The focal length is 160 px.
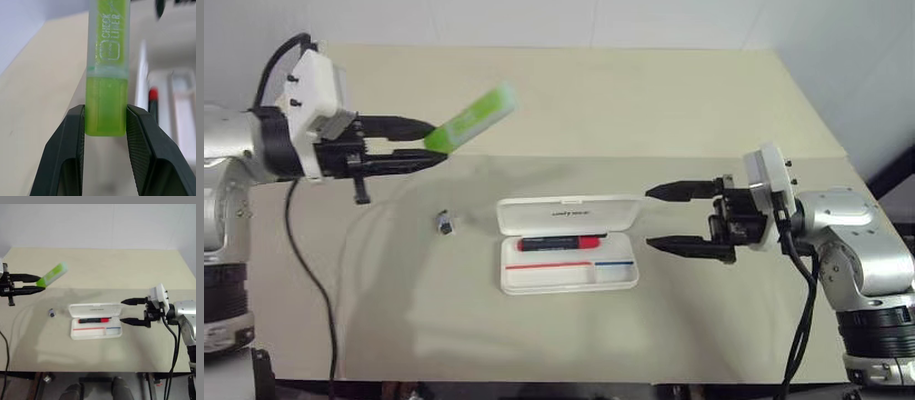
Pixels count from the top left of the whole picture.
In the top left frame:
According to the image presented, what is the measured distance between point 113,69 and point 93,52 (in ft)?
0.050

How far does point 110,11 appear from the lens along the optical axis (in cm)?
9.2

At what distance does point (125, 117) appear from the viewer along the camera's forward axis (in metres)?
0.092

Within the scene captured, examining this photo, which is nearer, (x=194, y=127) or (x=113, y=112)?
(x=113, y=112)

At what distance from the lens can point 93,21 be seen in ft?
0.301

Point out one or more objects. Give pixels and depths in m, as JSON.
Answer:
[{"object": "green marker", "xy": [107, 69], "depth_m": 0.092}]

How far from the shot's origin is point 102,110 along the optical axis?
0.300ft

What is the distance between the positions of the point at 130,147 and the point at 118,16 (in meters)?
0.074

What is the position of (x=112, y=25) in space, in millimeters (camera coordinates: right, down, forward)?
(8, -41, 92)

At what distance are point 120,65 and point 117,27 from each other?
2.2 cm

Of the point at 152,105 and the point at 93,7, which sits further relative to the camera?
the point at 152,105

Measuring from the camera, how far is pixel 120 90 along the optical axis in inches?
3.60

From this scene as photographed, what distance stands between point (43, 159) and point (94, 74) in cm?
5.2

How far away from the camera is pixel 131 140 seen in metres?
0.085

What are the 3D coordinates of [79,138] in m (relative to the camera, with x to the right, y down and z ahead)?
(-0.008, 0.016, 0.064)

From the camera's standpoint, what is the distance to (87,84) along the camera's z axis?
91 millimetres

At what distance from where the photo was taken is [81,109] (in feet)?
0.284
